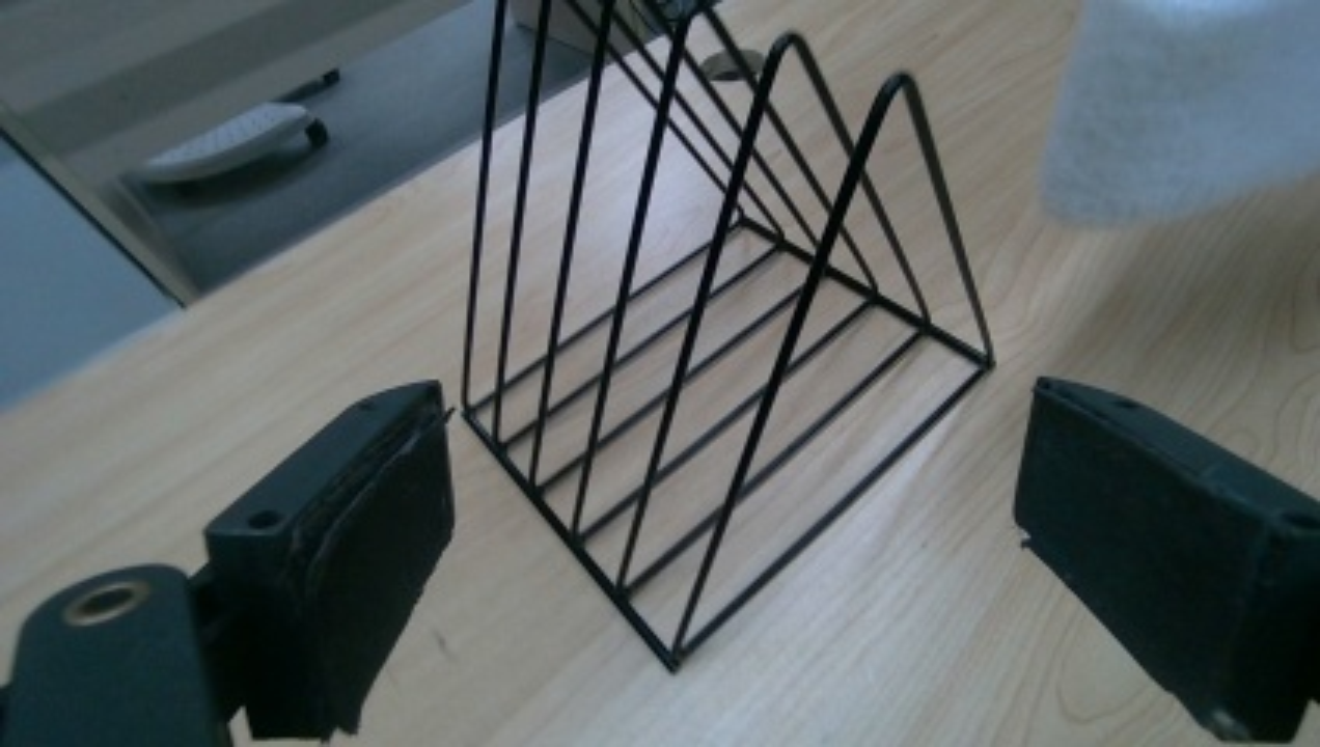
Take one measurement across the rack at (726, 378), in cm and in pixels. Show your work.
True size ≈ 26.4 cm
Edges: (469, 317), (991, 361)
Apparent size = √((991 - 469)² + (361 - 317)²) = 524 px
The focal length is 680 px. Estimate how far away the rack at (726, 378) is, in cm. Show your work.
Distance from the camera = focal length · true size / apparent size = 680 · 26.4 / 524 = 34.3 cm
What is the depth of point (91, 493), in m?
0.336
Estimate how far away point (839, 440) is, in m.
0.291
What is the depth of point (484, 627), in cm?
26.3
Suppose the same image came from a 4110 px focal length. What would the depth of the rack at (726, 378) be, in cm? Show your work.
Distance from the camera = focal length · true size / apparent size = 4110 · 26.4 / 524 = 207.1 cm
